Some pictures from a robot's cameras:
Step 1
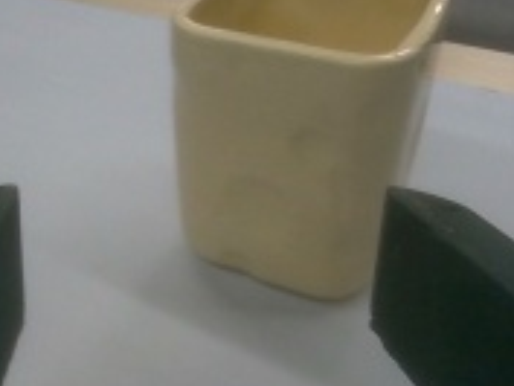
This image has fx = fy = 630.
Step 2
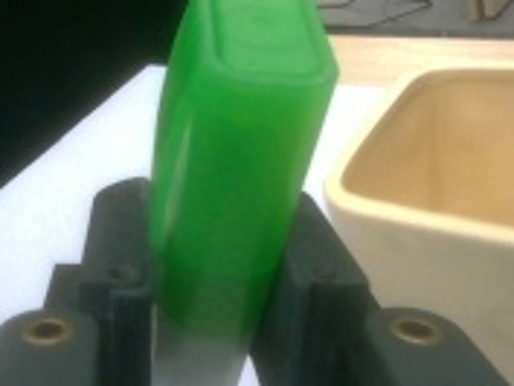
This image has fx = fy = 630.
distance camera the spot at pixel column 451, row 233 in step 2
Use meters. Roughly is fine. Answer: 0.18m
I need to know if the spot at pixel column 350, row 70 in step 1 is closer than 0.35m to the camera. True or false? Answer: true
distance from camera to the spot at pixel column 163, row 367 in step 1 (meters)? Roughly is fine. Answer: 0.24m
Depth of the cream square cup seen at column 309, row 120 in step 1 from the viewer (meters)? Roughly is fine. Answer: 0.21m
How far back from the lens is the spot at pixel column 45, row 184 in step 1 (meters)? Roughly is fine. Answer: 0.32m
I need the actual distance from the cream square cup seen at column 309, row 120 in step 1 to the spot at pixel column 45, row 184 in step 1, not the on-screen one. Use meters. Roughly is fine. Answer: 0.17m
